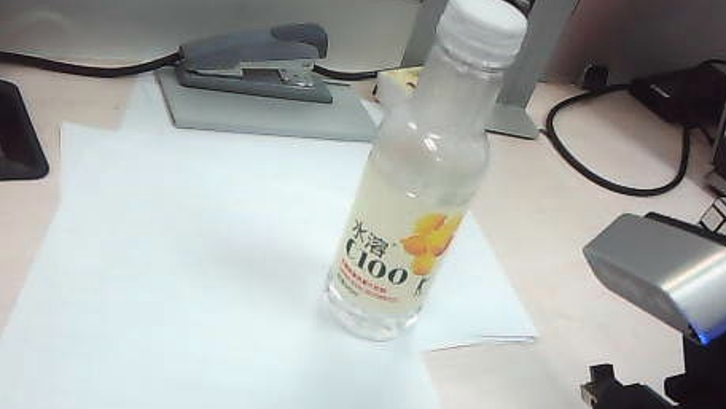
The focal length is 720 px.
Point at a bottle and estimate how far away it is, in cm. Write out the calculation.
Position in the image: (427, 161)
Edges: (353, 333), (496, 0)
Size in the image = sqrt((496 - 353)^2 + (333 - 0)^2) = 362 px
True size ≈ 20.5 cm
Distance = focal length * true size / size in the image = 720 * 20.5 / 362 = 40.8 cm
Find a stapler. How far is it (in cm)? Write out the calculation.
Position in the image: (265, 62)
Edges: (179, 62), (312, 62)
Size in the image = 312 - 179 = 133 px
True size ≈ 11.2 cm
Distance = focal length * true size / size in the image = 720 * 11.2 / 133 = 60.6 cm
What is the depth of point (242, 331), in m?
0.42
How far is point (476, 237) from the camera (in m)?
0.57
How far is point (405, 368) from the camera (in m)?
0.44
